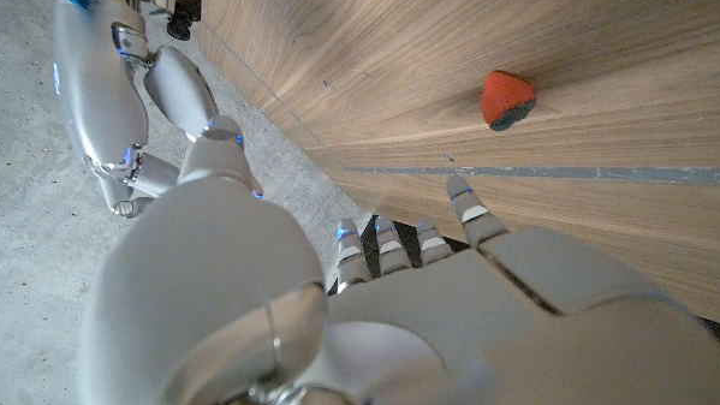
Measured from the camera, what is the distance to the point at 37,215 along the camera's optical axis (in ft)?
2.182

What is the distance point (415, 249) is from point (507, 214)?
41.2 centimetres

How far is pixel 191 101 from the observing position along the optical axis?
21.2 centimetres

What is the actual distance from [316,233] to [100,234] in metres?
0.630

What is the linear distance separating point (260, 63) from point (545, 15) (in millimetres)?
543

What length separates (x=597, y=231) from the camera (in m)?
0.347

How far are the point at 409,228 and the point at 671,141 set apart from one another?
2.327 ft

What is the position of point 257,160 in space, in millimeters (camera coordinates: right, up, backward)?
(-348, 131, -903)

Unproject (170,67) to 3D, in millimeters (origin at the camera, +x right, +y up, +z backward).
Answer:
(-144, 94, -201)

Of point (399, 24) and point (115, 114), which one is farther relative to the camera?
point (399, 24)

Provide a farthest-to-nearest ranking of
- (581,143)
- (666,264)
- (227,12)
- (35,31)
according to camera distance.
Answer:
(35,31)
(227,12)
(666,264)
(581,143)

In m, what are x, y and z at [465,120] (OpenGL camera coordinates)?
(0.131, 0.094, -0.339)

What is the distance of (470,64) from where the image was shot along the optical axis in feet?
0.896

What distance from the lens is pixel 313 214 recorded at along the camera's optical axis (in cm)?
101.7

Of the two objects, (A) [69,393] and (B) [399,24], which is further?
(A) [69,393]

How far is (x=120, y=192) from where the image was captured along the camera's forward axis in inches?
9.29

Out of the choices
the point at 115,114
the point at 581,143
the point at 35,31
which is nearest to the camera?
the point at 115,114

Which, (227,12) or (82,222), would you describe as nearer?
(227,12)

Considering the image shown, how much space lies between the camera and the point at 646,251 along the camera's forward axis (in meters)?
0.325

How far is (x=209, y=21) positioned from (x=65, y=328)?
0.840 m

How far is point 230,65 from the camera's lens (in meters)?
0.714

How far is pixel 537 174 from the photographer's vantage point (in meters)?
0.336

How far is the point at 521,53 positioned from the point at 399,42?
0.418 feet
